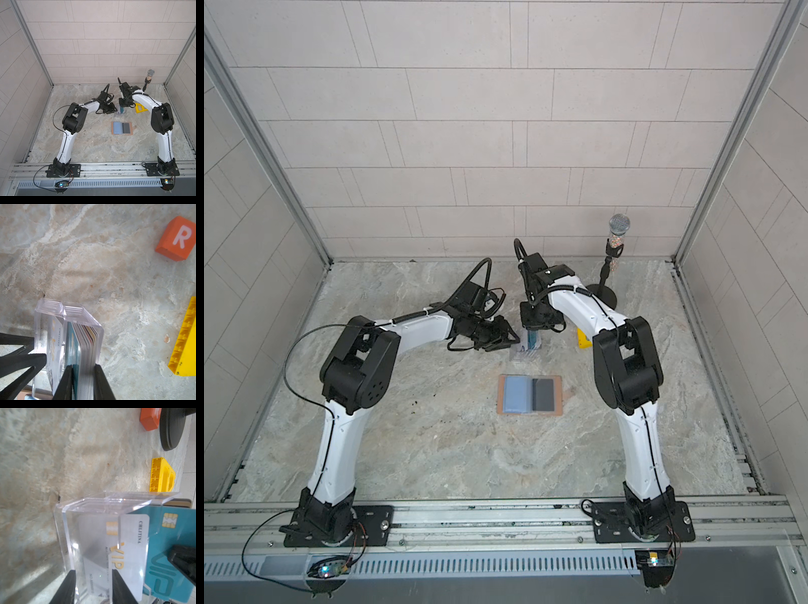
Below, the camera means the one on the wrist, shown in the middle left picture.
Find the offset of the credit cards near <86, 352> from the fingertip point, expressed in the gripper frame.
Right: 0.4 cm, then up: 2.3 cm, then back: 0.2 cm.
